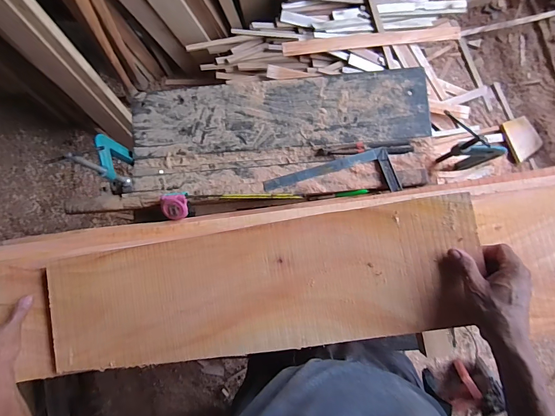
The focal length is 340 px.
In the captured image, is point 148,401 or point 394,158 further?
point 148,401

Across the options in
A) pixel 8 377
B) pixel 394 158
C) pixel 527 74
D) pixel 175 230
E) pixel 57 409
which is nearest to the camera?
pixel 8 377

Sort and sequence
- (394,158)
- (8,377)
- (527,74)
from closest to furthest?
(8,377)
(394,158)
(527,74)

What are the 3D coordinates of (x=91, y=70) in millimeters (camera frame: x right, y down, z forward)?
(-656, -485, 1211)

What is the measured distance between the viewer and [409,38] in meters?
1.457

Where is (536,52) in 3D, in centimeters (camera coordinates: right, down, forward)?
(121.9, -73.3, 162.0)

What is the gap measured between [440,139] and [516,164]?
37.9 cm

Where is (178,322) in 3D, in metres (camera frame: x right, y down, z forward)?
(-0.160, 0.185, 0.554)

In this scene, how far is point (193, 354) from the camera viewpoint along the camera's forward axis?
0.548 m

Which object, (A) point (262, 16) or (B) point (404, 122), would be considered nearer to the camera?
(B) point (404, 122)

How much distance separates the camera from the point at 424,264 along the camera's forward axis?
0.488 metres

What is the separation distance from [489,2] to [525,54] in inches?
11.89

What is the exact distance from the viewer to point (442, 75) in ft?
5.330

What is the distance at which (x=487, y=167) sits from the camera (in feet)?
5.063

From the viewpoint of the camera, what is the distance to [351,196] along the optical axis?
800 mm

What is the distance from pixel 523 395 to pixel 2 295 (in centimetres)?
81.4

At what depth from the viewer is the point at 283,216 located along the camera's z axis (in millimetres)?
700

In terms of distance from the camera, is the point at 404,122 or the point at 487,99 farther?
the point at 487,99

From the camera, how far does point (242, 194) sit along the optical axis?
2.719 feet

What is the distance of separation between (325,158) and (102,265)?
559mm

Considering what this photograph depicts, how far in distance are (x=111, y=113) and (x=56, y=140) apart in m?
0.484

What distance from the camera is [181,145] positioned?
0.916 meters

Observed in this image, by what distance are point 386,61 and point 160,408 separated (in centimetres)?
175.2
